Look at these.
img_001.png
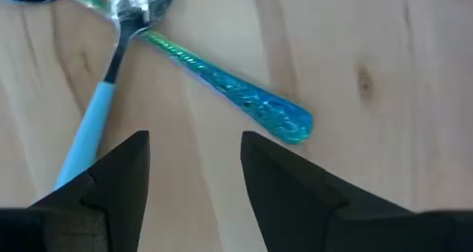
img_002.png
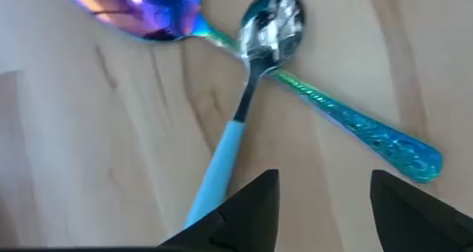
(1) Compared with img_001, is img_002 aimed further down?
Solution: No.
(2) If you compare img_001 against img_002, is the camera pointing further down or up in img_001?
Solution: Down.
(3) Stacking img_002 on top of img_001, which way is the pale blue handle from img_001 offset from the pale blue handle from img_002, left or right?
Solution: Left.
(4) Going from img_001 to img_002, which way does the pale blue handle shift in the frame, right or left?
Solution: Right.
